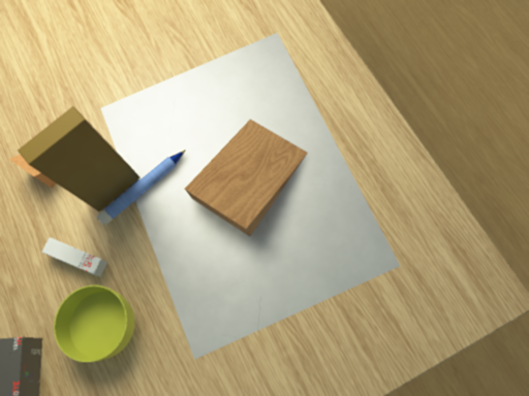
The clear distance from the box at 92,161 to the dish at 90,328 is 10.4 cm.
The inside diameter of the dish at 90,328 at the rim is 8.7 cm.
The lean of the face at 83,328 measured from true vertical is 90°.
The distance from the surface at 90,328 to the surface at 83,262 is 8.3 cm.
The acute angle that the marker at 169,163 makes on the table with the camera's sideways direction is 42°.
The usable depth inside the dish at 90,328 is 3.5 cm.
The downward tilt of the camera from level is 73°.
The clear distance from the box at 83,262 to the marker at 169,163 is 4.2 cm.
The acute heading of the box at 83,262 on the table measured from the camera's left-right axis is 22°.
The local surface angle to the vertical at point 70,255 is 90°.
